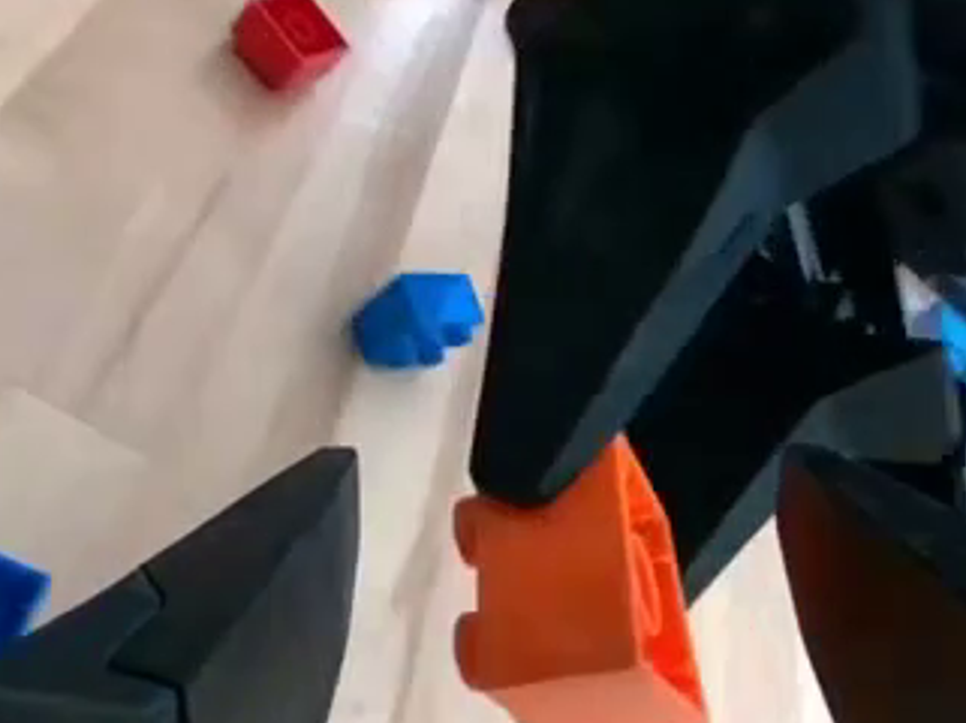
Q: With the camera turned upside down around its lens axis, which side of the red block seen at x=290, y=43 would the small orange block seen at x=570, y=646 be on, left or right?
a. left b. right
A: a
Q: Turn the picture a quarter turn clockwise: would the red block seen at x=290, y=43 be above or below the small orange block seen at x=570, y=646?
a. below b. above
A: b
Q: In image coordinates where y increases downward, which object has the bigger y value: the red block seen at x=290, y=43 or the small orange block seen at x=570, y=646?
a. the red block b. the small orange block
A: b
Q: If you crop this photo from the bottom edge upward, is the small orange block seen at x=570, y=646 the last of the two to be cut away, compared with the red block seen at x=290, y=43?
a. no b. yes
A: a
